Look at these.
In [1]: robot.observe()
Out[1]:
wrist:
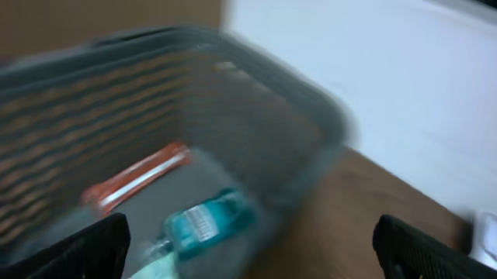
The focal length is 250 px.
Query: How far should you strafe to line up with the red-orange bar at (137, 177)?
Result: 7.9 inches to the left, roughly.
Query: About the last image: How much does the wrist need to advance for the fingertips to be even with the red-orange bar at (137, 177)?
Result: Close to 11.8 inches.
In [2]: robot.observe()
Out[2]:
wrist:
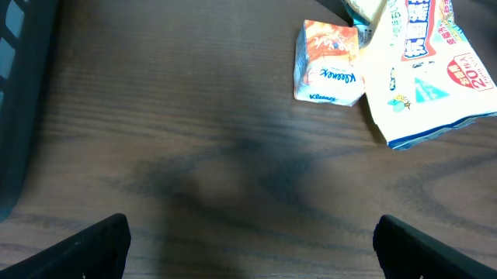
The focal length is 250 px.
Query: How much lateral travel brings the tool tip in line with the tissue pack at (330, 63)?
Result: Roughly 2.6 inches to the right.
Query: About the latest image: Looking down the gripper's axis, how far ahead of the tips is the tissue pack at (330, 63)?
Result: About 5.5 inches along the axis.
